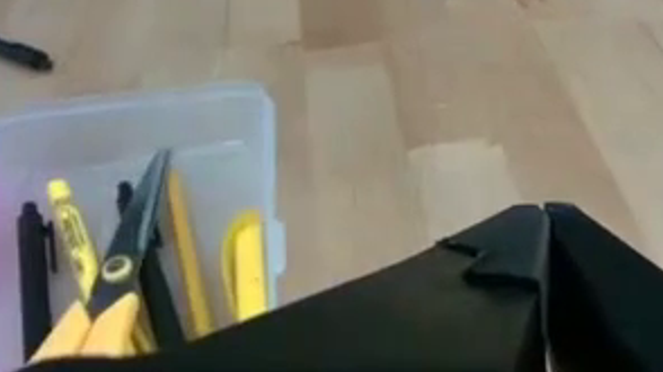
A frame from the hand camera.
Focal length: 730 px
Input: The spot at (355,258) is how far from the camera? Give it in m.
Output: About 0.325 meters.
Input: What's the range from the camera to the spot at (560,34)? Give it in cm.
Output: About 42.2 centimeters.
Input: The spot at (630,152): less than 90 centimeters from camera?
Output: Yes.
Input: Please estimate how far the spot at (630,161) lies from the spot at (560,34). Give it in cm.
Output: About 11.4 centimeters.
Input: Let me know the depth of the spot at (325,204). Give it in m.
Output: About 0.351 meters.
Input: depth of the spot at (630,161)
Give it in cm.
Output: About 34.0 centimeters.
